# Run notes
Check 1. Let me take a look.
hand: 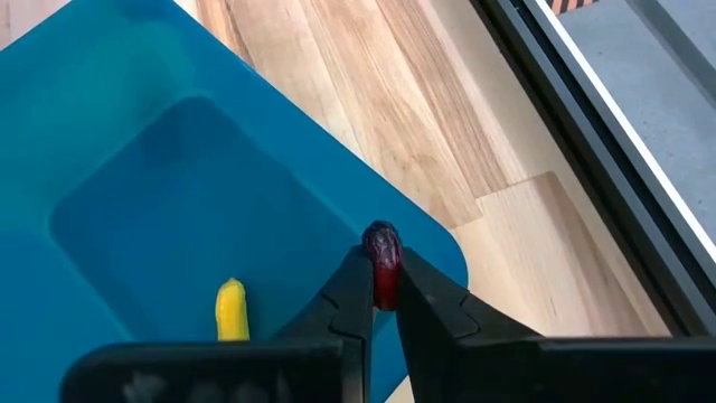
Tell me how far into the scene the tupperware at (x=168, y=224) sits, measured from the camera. 184 mm.
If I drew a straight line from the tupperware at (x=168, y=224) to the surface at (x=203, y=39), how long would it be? 92 mm.
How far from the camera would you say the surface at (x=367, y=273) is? 85 mm.
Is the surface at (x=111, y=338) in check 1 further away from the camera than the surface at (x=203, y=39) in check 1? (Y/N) Y.
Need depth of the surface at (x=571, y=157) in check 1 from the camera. 185 mm.
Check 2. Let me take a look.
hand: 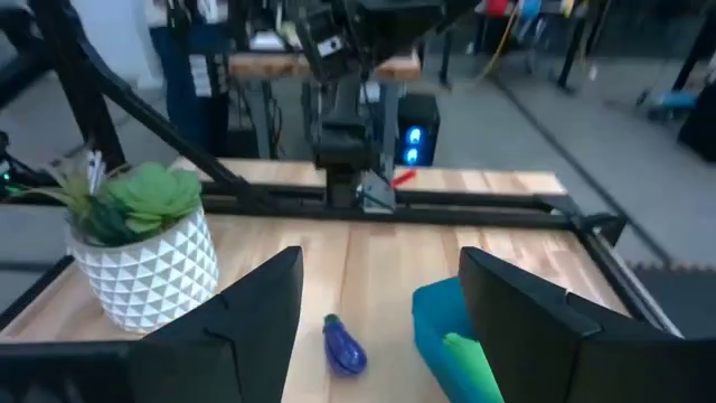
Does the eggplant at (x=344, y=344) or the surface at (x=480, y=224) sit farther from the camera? The surface at (x=480, y=224).
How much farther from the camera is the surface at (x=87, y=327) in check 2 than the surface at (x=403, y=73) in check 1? 201 mm.
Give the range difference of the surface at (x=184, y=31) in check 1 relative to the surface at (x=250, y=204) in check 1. -32 mm.
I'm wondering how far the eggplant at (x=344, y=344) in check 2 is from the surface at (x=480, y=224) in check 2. 314 mm.
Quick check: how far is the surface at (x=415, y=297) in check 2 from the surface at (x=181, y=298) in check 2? 250 mm.
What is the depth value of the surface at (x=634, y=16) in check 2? 4292 mm.
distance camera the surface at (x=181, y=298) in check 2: 394 mm.
